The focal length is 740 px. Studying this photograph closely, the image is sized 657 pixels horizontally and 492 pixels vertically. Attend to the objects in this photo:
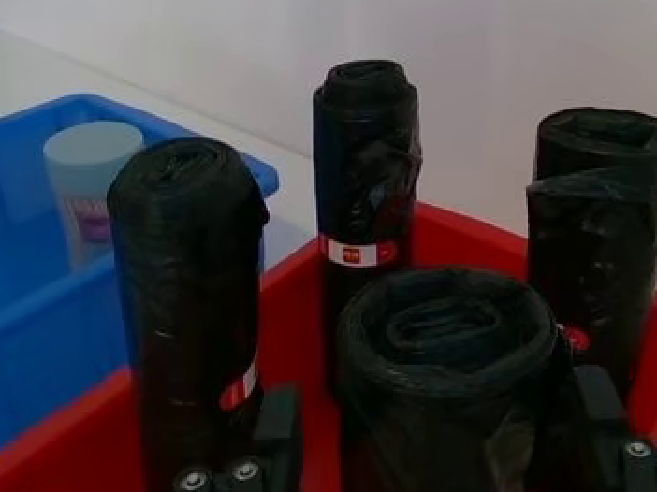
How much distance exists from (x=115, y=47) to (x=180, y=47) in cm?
9.2

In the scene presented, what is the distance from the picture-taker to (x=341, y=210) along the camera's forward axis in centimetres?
28.7

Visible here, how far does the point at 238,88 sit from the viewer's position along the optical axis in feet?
1.89

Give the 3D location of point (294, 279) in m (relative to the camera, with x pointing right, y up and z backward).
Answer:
(-0.014, -0.014, -0.328)

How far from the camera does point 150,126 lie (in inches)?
17.40

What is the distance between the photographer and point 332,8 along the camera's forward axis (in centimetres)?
47.5

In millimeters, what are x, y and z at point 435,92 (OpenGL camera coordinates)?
(67, 96, -450)

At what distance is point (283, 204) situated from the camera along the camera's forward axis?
0.51m

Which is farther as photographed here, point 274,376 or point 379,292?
point 274,376

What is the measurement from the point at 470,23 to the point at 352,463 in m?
0.31

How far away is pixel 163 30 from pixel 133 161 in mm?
428

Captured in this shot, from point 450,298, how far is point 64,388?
23.3 centimetres

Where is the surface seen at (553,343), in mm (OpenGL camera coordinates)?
(50, -22, -161)

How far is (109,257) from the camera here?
13.45 inches

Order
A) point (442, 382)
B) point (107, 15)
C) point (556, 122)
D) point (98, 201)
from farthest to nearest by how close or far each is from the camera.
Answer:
point (107, 15) > point (98, 201) > point (556, 122) > point (442, 382)

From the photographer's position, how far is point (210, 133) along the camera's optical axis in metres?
0.59

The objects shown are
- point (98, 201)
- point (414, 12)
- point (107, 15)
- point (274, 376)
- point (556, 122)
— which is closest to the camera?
point (556, 122)

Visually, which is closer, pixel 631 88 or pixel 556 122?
pixel 556 122

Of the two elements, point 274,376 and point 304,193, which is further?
point 304,193

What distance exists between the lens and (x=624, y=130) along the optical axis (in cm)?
22.7

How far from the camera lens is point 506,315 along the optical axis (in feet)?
0.54

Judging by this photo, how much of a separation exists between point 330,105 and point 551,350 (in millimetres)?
143

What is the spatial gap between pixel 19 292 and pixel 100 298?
0.394ft
